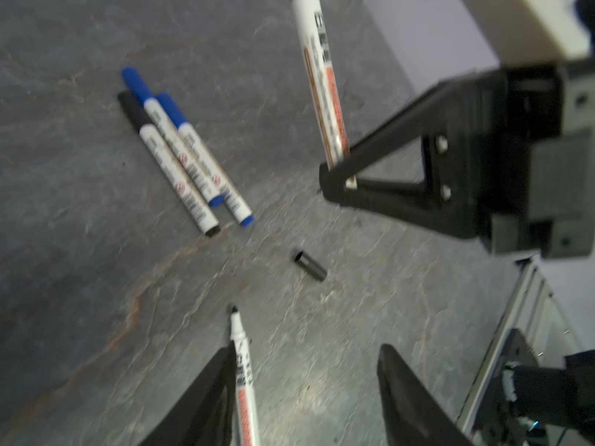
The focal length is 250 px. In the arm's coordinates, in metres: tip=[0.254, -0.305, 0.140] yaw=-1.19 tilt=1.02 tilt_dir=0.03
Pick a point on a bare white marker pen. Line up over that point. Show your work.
Bare white marker pen: at (310, 34)
Where the gripper would land: (218, 359)
Offset right in the image ≈ -0.014 m (measured in the arm's xy plane; from this camera angle, the point appears right of the landing spot)
Offset up in the image ≈ 0.130 m
Image right, in the arm's axes = (cos(yaw), sin(yaw)) = (cos(-1.19), sin(-1.19)) = (0.372, -0.928)
Image up, in the arm's axes = (-sin(yaw), cos(yaw)) = (0.928, 0.372)
Move = offset right × image right + offset up × image up = -0.014 × (0.372, -0.928) + 0.130 × (0.928, 0.372) = (0.115, 0.061) m
Goal = tip + move = (0.254, -0.305) + (0.115, 0.061) = (0.369, -0.244) m
Length of the move = √(0.115² + 0.061²) = 0.130 m
Lined up to begin with (within 0.02 m)? 0.130 ≥ 0.02, so no
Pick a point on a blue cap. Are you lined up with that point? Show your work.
Blue cap: at (134, 82)
Where the gripper would land: (218, 359)
Offset right in the image ≈ -0.107 m
Offset up in the image ≈ 0.204 m
Image right, in the arm's axes = (cos(yaw), sin(yaw)) = (cos(-1.19), sin(-1.19)) = (0.372, -0.928)
Image up, in the arm's axes = (-sin(yaw), cos(yaw)) = (0.928, 0.372)
Move = offset right × image right + offset up × image up = -0.107 × (0.372, -0.928) + 0.204 × (0.928, 0.372) = (0.150, 0.175) m
Goal = tip + move = (0.254, -0.305) + (0.150, 0.175) = (0.404, -0.130) m
Length of the move = √(0.150² + 0.175²) = 0.230 m
Lined up (within 0.02 m)? 0.230 ≥ 0.02, so no
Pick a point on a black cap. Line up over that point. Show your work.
Black cap: at (131, 107)
Where the gripper would land: (218, 359)
Offset right in the image ≈ -0.102 m
Offset up in the image ≈ 0.180 m
Image right, in the arm's axes = (cos(yaw), sin(yaw)) = (cos(-1.19), sin(-1.19)) = (0.372, -0.928)
Image up, in the arm's axes = (-sin(yaw), cos(yaw)) = (0.928, 0.372)
Move = offset right × image right + offset up × image up = -0.102 × (0.372, -0.928) + 0.180 × (0.928, 0.372) = (0.129, 0.162) m
Goal = tip + move = (0.254, -0.305) + (0.129, 0.162) = (0.383, -0.143) m
Length of the move = √(0.129² + 0.162²) = 0.207 m
Lined up to begin with (within 0.02 m)? 0.207 ≥ 0.02, so no
